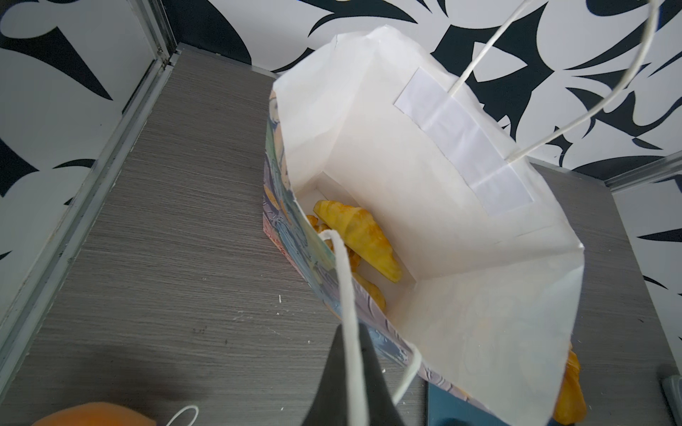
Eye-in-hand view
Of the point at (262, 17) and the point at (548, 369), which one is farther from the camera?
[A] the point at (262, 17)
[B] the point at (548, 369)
A
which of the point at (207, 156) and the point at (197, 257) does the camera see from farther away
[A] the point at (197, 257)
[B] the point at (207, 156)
B
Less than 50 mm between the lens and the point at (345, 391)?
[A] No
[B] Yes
A
